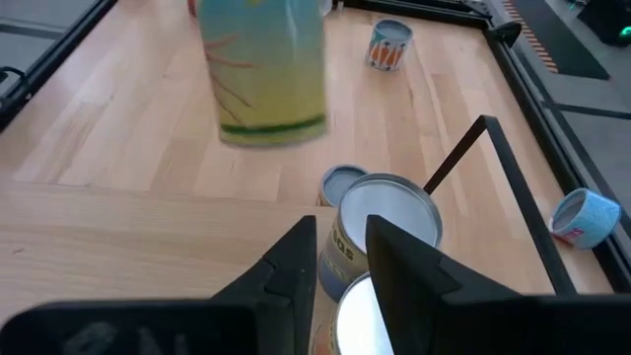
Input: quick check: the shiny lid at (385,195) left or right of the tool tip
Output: Right
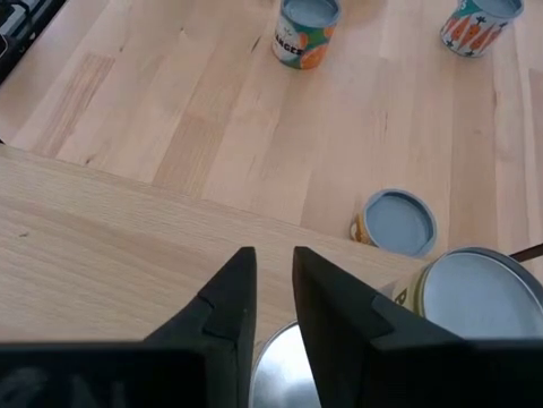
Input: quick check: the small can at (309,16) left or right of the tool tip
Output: Right
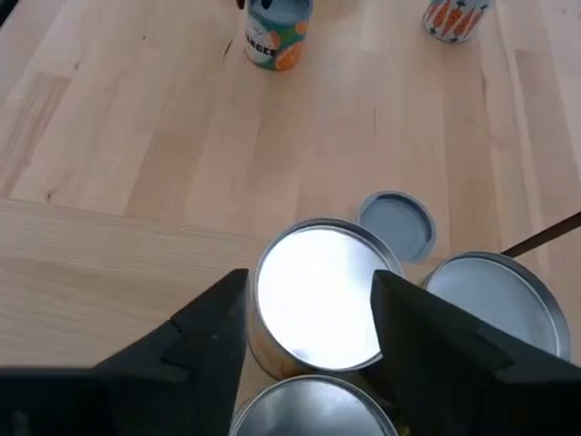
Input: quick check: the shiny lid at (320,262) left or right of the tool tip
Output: Right
